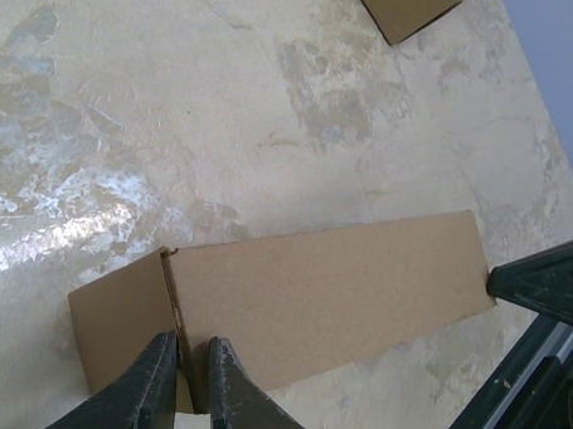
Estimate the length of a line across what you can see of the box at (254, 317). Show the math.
True size ≈ 19.7 cm
Opposite edges: (78, 349), (486, 276)
Size in pixels = sqrt((486 - 78)^2 + (349 - 276)^2) = 414 px
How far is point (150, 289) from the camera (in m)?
0.16
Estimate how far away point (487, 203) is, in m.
0.44
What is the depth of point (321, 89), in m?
0.34
